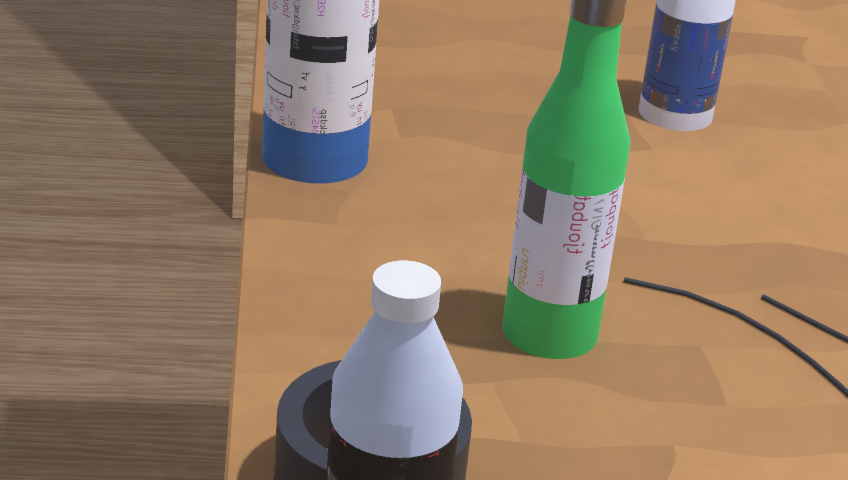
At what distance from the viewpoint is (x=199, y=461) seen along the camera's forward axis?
202.7 centimetres

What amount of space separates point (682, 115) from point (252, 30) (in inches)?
46.16

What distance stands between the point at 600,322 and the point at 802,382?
12.7cm

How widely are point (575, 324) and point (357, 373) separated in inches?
11.25

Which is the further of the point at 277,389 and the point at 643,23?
the point at 643,23

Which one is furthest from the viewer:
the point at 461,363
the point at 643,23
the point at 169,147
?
the point at 169,147

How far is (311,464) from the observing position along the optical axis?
0.836 metres

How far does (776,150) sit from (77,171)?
1552 millimetres

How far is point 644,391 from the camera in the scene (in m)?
0.988

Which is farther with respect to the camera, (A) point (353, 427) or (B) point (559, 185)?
(B) point (559, 185)

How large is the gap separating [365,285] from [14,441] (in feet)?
3.600

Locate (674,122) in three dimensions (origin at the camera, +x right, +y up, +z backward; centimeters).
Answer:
(19.1, 9.0, -127.0)

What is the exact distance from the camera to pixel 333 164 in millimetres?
1158

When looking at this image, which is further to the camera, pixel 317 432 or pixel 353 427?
pixel 317 432

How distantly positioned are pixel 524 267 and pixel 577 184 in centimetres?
7.0

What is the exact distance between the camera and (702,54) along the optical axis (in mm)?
1240

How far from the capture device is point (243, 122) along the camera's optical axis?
2.413 metres

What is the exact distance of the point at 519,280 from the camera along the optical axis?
3.263ft

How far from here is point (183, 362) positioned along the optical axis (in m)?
2.193

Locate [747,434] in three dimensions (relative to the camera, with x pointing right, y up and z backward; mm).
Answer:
(187, -112, -961)

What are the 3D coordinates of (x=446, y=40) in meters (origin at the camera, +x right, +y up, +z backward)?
(0.019, 0.165, -1.377)

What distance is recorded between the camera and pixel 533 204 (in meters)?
0.963

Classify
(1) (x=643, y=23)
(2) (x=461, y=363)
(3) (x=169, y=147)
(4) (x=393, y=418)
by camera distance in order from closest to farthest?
1. (4) (x=393, y=418)
2. (2) (x=461, y=363)
3. (1) (x=643, y=23)
4. (3) (x=169, y=147)
